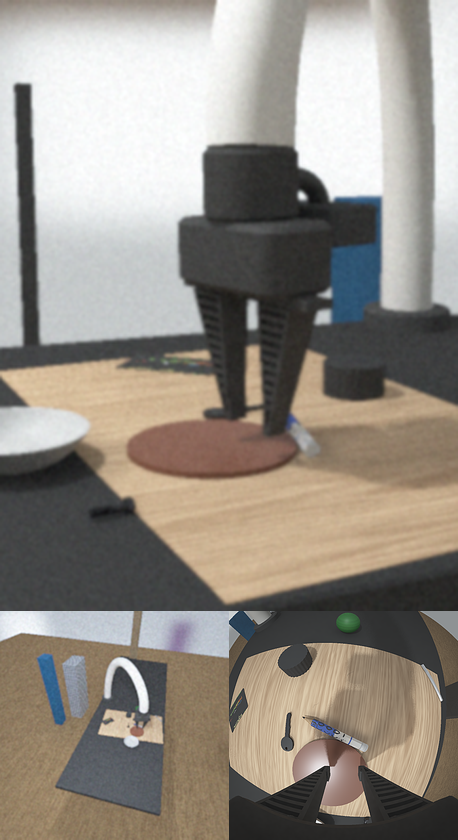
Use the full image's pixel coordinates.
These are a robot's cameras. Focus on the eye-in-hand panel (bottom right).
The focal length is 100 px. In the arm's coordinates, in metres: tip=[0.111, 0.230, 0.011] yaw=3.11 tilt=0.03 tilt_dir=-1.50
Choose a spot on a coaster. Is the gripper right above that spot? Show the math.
Coaster: pixel (340, 769)
Where the gripper would land: (344, 766)
Error right in the picture ≈ -0.005 m
Error up in the picture ≈ -0.004 m
Picture right, in the arm's axes = (cos(yaw), sin(yaw)) = (cos(3.11), sin(3.11)) = (-1.000, 0.032)
Picture up, in the arm's axes = (-sin(yaw), cos(yaw)) = (-0.032, -1.000)
Move = error right × picture right + error up × picture up = -0.005 × (-1.000, 0.032) + (-0.004) × (-0.032, -1.000) = (0.005, 0.004) m
New position = tip + move = (0.111, 0.230) + (0.005, 0.004) = (0.116, 0.234) m
Length of the move = √(0.005² + 0.004²) = 0.006 m
Lined up (within 0.02 m)? 0.006 < 0.02, so yes
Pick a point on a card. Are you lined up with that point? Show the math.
Card: pixel (237, 709)
Where the gripper would land: (344, 766)
Error right in the picture ≈ -0.218 m
Error up in the picture ≈ 0.083 m
Picture right, in the arm's axes = (cos(yaw), sin(yaw)) = (cos(3.11), sin(3.11)) = (-1.000, 0.032)
Picture up, in the arm's axes = (-sin(yaw), cos(yaw)) = (-0.032, -1.000)
Move = error right × picture right + error up × picture up = -0.218 × (-1.000, 0.032) + 0.083 × (-0.032, -1.000) = (0.215, -0.090) m
New position = tip + move = (0.111, 0.230) + (0.215, -0.090) = (0.326, 0.140) m
Length of the move = √(0.215² + (-0.090)²) = 0.233 m
Lined up (within 0.02 m)? 0.233 ≥ 0.02, so no
